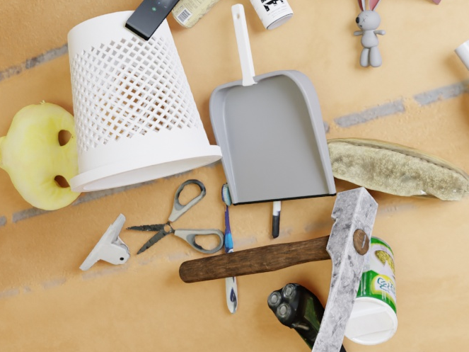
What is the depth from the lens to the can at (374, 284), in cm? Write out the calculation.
Opposite edges: (384, 241), (356, 343)
True size across the view: about 12.5 cm
Apparent size = sqrt((384 - 356)^2 + (343 - 241)^2) = 106 px
Focal length: about 650 px
Depth = focal length * true size / apparent size = 650 * 12.5 / 106 = 76.7 cm
